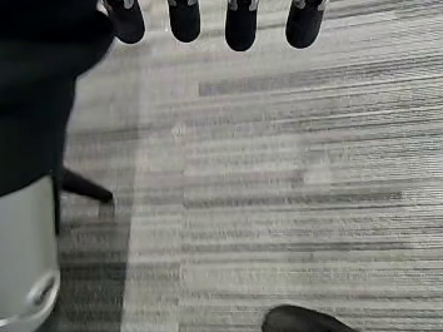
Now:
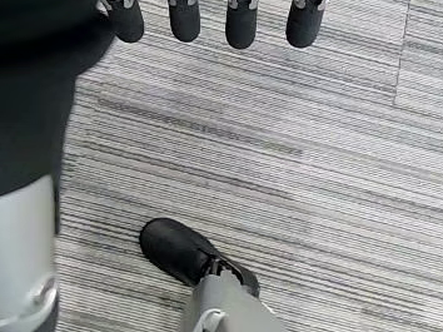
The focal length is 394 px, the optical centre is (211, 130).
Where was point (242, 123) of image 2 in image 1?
[326, 183]
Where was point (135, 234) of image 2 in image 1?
[258, 331]
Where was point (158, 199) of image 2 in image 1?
[269, 286]
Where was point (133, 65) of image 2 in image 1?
[205, 161]
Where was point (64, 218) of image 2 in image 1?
[183, 330]
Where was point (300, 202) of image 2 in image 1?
[422, 248]
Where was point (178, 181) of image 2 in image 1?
[282, 261]
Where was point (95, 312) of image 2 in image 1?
out of view
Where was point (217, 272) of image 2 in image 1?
out of view
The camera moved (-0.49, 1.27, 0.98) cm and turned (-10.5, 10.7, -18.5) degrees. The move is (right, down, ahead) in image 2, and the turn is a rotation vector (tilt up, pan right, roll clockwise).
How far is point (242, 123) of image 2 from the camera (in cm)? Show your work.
Match in image 1: (326, 183)
Lens distortion: small
Without the rotation = (326, 183) rotated by (10.5, -10.7, 18.5) degrees = (239, 132)
Disparity in y = 132 - 123 = 9 px, too small to triangulate
Depth by eye: about 59.4 cm
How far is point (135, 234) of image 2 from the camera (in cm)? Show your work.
Match in image 1: (258, 331)
Lens distortion: small
Without the rotation = (258, 331) rotated by (10.5, -10.7, 18.5) degrees = (134, 242)
Disparity in y = 242 - 234 = 8 px, too small to triangulate
Depth by eye: about 55.3 cm
